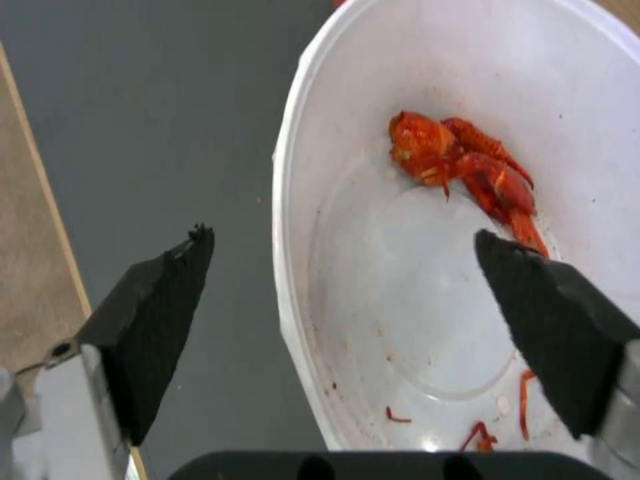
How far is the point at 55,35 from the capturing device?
241 mm

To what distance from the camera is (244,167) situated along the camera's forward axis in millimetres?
229

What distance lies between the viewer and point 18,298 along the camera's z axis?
2.782 feet

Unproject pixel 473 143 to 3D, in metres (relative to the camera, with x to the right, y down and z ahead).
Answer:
(0.112, -0.054, 0.239)

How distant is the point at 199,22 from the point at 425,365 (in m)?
0.259

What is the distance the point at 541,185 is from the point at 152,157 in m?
0.277

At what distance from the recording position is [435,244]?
0.229 meters

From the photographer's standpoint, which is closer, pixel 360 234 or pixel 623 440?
pixel 623 440

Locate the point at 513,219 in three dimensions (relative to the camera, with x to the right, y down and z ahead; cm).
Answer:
(13.9, -1.1, 23.4)

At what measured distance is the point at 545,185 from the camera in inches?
9.04

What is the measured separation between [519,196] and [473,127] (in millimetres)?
50

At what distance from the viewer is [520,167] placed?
0.776 ft

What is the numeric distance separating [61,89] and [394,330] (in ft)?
0.874

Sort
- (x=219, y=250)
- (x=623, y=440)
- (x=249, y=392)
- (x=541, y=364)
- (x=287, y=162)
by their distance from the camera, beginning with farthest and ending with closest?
1. (x=219, y=250)
2. (x=249, y=392)
3. (x=287, y=162)
4. (x=541, y=364)
5. (x=623, y=440)

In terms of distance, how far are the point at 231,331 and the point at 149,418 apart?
11.8 cm

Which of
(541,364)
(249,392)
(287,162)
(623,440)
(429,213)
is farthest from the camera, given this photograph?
(429,213)

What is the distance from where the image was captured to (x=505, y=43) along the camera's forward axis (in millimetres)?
201

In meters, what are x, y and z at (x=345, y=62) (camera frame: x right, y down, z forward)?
(0.013, -0.072, 0.174)

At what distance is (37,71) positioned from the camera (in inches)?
9.10

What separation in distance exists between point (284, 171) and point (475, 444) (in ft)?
0.563

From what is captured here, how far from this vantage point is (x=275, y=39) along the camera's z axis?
26.3 centimetres

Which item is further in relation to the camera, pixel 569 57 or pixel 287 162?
pixel 569 57
